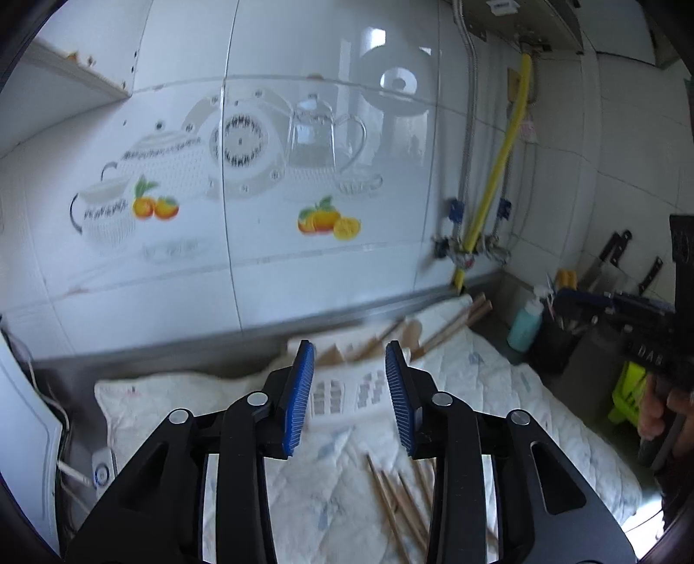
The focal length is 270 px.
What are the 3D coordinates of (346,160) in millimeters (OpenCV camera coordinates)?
(-4, -169, 351)

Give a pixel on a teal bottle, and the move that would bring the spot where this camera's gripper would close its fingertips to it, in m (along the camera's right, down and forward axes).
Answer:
[527, 321], offset (0.410, 0.060, 0.381)

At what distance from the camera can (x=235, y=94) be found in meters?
0.245

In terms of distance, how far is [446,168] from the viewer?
17.02 inches

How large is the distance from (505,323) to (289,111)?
70.3 cm

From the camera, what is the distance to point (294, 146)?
0.312 metres

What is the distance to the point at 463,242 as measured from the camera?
0.537 metres

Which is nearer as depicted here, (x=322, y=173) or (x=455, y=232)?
(x=322, y=173)

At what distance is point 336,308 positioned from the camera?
461 mm

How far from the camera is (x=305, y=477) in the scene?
284 millimetres

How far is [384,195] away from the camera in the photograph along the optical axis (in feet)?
1.324

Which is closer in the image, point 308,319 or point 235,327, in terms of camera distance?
point 235,327

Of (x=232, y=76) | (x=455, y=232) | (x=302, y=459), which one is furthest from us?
(x=455, y=232)

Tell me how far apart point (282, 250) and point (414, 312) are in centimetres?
28.8

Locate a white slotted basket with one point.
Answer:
[343,391]

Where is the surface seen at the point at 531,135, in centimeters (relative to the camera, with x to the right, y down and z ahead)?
(41.4, -32.9, 43.5)

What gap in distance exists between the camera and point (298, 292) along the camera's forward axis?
1.353 ft

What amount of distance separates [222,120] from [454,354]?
22.97 inches

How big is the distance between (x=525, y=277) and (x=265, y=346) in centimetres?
63.7
